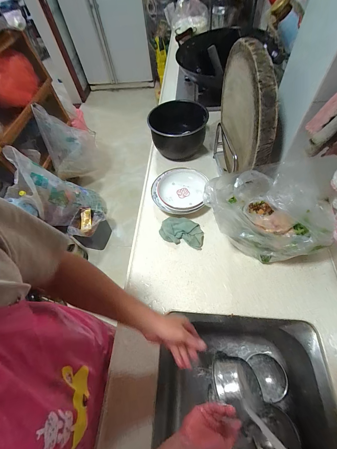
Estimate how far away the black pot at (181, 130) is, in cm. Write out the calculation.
Opposite edges: (146, 120), (208, 120)
Actual size ≈ 25.7 cm
Size in the image = 208 − 146 = 62 px
Focal length ≈ 200 px
Distance from the camera = focal length × actual size / size in the image = 200 × 25.7 / 62 = 82.9 cm
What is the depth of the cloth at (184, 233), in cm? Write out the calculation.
Opposite edges: (160, 226), (203, 237)
Actual size ≈ 14.5 cm
Size in the image = √((203 − 160)² + (237 − 226)²) = 44 px
Distance from the camera = focal length × actual size / size in the image = 200 × 14.5 / 44 = 65.9 cm
